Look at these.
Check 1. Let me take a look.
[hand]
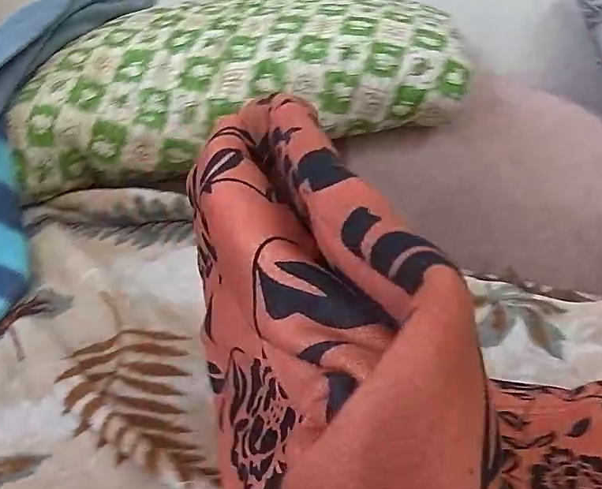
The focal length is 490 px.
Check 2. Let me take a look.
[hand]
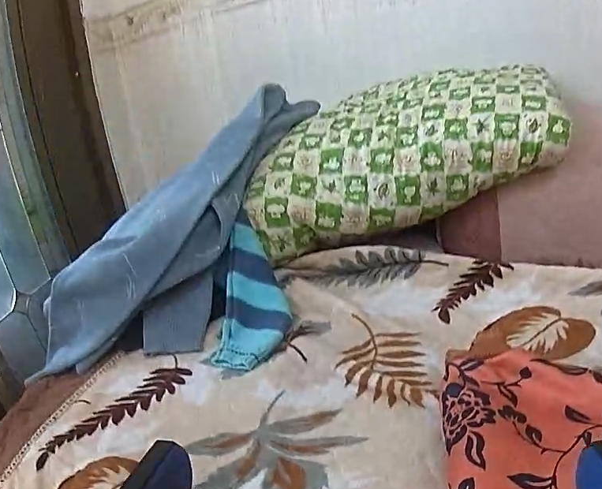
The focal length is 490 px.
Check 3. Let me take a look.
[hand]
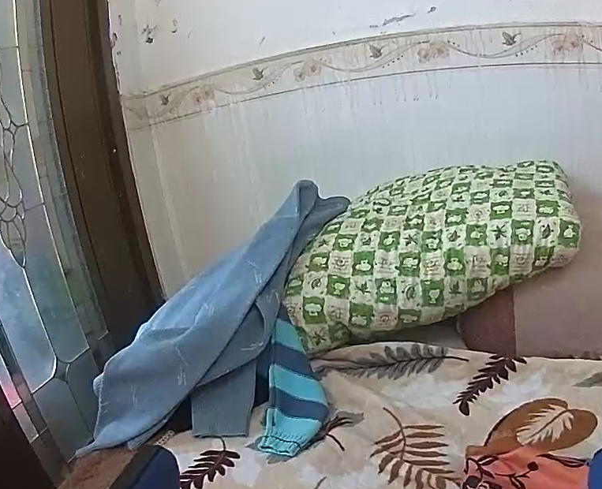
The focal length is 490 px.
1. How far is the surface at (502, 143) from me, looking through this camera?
39.6 inches or so.
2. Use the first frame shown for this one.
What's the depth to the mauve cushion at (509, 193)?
21.8 inches from the camera.
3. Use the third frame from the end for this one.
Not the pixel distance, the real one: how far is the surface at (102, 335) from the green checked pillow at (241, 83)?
Around 10.8 inches, point to point.
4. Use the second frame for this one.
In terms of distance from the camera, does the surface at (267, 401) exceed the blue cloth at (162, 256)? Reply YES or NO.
NO
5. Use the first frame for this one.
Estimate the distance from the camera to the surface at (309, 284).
Its depth is about 4.4 inches.
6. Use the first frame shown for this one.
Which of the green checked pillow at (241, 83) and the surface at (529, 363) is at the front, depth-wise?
The nearer one is the surface at (529, 363).
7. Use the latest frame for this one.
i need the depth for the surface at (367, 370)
Around 30.1 inches.
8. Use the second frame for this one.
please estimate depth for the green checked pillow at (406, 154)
It's 27.2 inches away.
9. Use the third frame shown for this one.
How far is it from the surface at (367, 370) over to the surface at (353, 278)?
6.0 inches
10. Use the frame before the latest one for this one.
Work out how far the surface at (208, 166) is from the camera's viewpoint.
I'd estimate 28.6 inches.
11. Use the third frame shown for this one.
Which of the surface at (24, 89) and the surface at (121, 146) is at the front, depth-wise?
The surface at (24, 89) is nearer.
